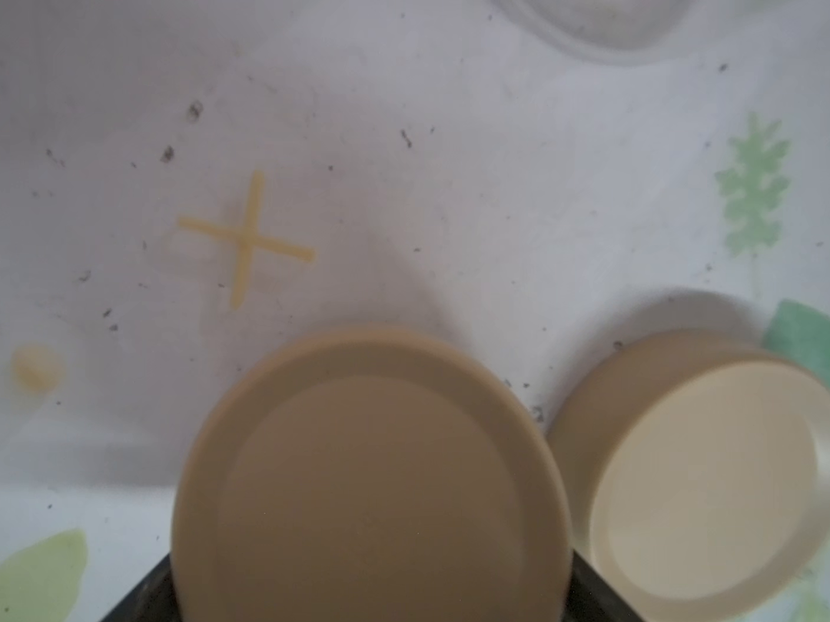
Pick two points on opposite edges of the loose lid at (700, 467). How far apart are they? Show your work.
Physical size ≈ 8.7 cm
Edge pixels: (604, 363), (798, 573)
Size in the image = sqrt((798 - 604)^2 + (573 - 363)^2) = 286 px
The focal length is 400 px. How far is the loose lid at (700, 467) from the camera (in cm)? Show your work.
Depth = focal length * physical size / size in the image = 400 * 8.7 / 286 = 12.2 cm
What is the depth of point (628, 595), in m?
0.12
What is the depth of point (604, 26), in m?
0.09
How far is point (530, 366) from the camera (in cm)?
11.3
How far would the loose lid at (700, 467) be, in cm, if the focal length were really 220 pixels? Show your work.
Depth = focal length * physical size / size in the image = 220 * 8.7 / 286 = 6.7 cm
